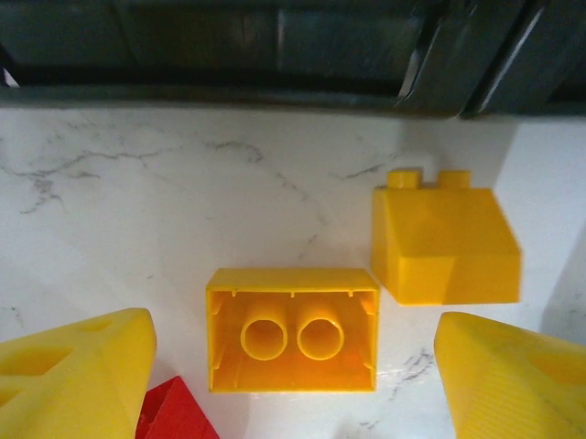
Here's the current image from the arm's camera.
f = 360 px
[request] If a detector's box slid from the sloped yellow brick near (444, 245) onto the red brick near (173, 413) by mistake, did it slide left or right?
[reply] left
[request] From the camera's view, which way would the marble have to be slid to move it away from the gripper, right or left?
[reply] left
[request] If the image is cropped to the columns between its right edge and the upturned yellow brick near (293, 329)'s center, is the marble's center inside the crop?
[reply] no
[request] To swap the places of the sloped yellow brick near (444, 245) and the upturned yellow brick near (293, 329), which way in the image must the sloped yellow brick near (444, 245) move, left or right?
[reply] left
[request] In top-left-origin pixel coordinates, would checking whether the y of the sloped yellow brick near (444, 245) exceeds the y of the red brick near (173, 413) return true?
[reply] no
